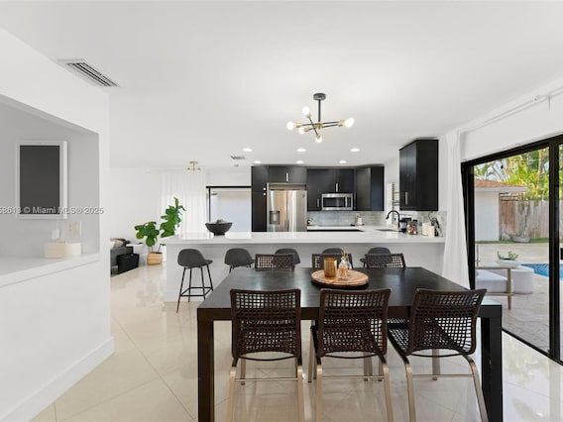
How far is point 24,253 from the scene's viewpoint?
9.00ft

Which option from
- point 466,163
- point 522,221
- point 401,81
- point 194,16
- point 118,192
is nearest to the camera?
point 194,16

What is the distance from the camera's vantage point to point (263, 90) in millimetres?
2839

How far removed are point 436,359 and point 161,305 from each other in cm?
367

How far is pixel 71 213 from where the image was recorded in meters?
2.83

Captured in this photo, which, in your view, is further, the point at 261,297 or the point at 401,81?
the point at 401,81

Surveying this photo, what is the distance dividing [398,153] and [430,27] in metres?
4.14

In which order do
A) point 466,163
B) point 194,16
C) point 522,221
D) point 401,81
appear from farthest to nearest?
1. point 466,163
2. point 522,221
3. point 401,81
4. point 194,16

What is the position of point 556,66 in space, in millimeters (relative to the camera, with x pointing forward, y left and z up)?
(2278, -2114, 1107)

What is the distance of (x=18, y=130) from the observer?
9.02 feet

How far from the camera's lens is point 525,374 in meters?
2.51

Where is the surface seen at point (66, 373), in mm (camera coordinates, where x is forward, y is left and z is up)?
(2442, 1650, -1258)

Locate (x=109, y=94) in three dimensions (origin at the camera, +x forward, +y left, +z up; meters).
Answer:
(2.97, 1.62, 1.10)

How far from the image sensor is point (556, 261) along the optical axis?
108 inches

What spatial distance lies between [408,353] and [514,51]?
2.18 metres

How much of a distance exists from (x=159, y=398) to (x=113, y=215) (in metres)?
6.70

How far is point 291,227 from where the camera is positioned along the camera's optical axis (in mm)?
7058

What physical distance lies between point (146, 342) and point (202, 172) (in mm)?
5121

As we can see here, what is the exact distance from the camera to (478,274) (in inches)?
158

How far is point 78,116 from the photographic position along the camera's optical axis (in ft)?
8.55

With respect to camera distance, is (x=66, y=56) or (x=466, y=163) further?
(x=466, y=163)

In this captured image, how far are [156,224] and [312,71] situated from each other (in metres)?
6.44
